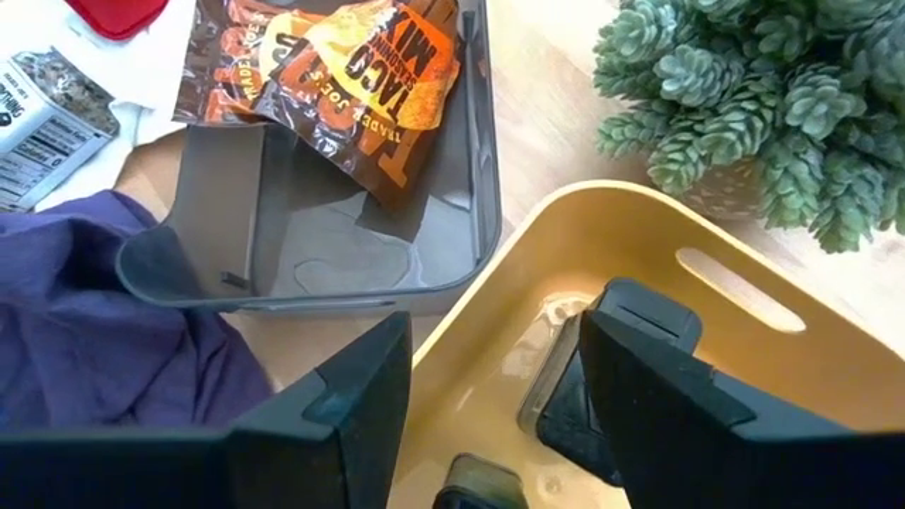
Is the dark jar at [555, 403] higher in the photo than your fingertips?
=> no
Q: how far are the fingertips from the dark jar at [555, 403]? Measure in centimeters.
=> 4.4 cm
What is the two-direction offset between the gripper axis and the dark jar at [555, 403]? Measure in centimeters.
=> 2.0 cm right and 3.5 cm down
